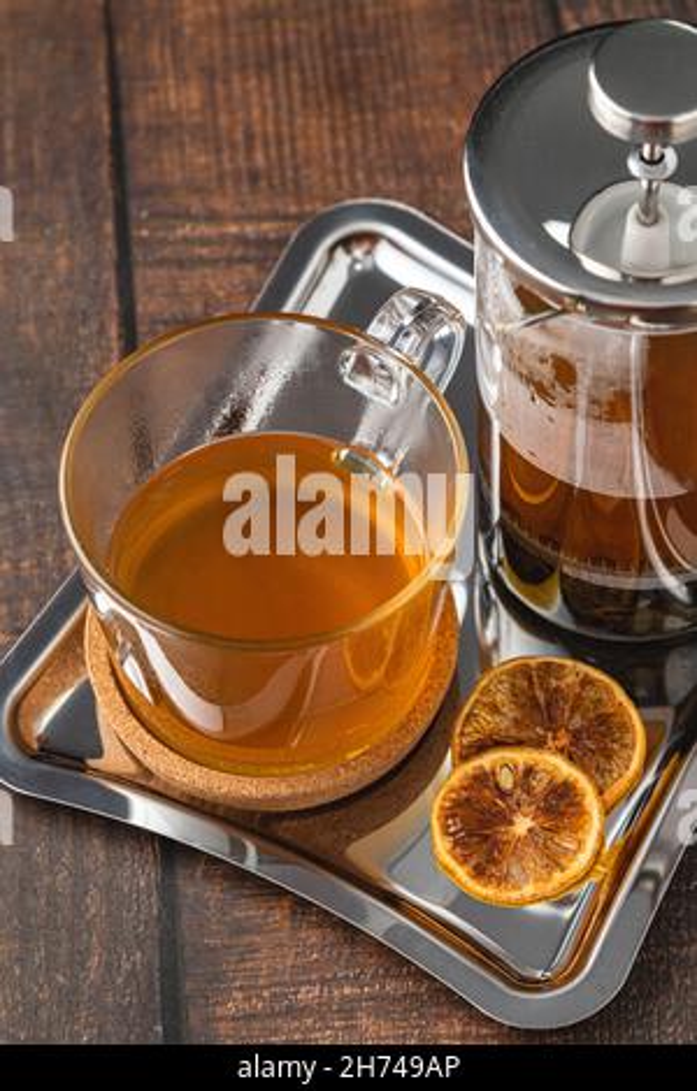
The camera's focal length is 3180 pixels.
Physically, the dried orange slice at column 558, row 720 is about 0.045 m in length.
The real width of the glass teacup is roughly 0.100 m.
The real-world width of the rim of glass cup is close to 0.103 m.
The true width of the glass cup handle is 0.024 m.
